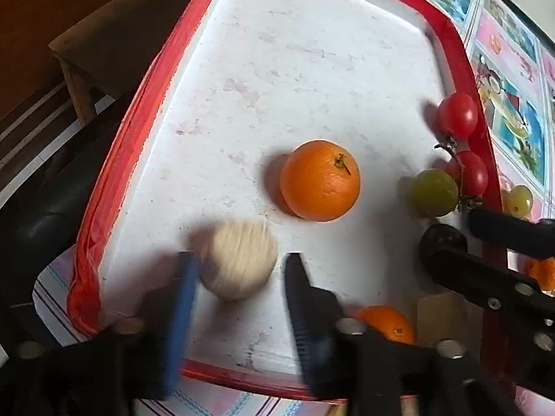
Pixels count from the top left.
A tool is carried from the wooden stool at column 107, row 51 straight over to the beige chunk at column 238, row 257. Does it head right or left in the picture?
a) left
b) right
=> b
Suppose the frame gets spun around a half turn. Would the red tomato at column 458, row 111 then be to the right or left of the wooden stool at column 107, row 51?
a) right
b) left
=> b
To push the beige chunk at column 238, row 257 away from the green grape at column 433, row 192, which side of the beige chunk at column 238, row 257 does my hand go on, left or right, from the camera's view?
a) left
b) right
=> b
